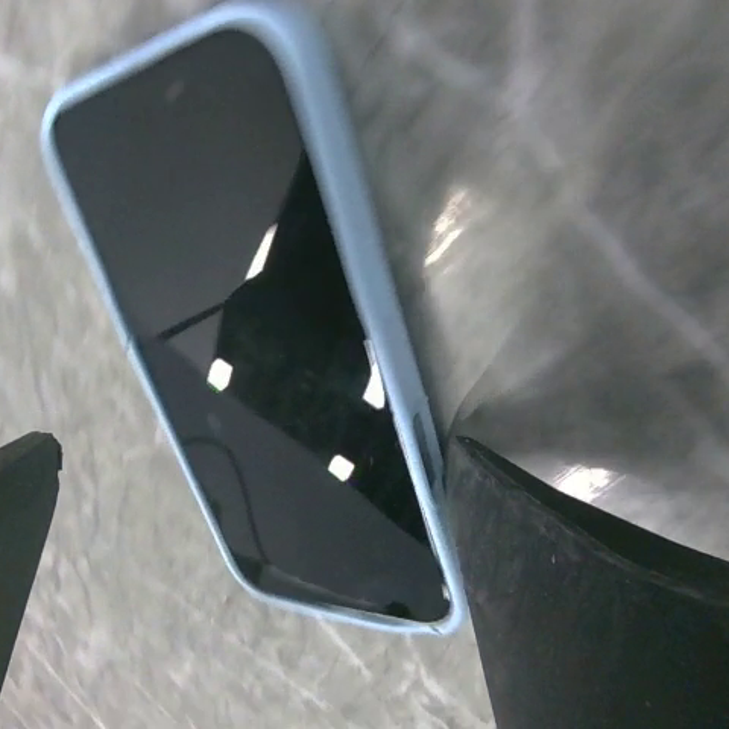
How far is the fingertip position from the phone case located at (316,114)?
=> About 7.1 centimetres.
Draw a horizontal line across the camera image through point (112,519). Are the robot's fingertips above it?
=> Yes.
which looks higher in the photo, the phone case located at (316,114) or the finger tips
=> The phone case located at (316,114).
